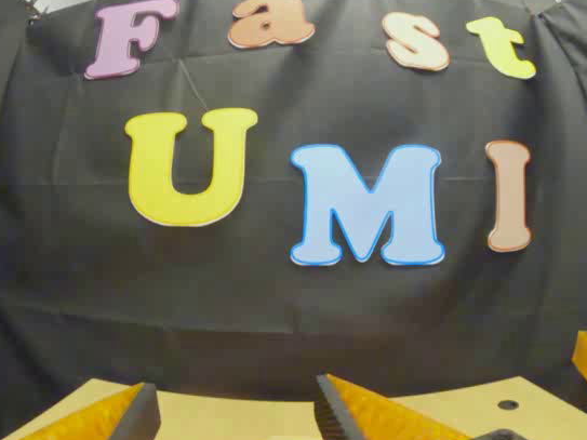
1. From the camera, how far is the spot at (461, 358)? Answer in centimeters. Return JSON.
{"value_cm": 54.2}
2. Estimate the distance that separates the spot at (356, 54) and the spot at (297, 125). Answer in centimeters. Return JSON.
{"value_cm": 16.1}
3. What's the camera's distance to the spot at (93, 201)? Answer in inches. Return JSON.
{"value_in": 20.8}
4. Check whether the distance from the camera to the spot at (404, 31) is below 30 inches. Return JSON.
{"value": true}
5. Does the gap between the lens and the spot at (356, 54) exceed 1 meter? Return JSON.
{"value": false}
